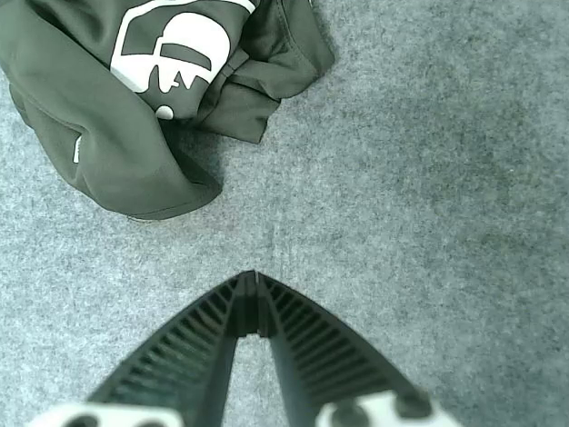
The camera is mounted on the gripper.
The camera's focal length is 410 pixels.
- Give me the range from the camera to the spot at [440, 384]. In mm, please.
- 259 millimetres
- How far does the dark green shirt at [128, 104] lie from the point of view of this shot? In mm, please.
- 222 millimetres
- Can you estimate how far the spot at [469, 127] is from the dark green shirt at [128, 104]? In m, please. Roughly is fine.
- 0.20 metres
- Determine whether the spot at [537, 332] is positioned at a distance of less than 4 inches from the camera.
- no
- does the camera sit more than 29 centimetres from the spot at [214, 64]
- no
